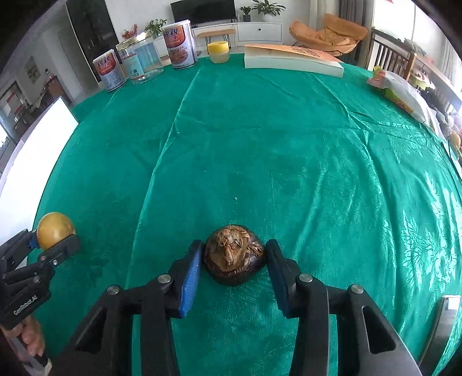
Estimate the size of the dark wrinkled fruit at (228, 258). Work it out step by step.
Real size ~ 3.8 cm
Opposite edges: (211, 275), (254, 234)
Size in the image = sqrt((254 - 211)**2 + (275 - 234)**2) = 59 px
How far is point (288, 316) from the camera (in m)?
0.065
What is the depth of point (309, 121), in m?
0.187
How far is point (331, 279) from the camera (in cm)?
10.9
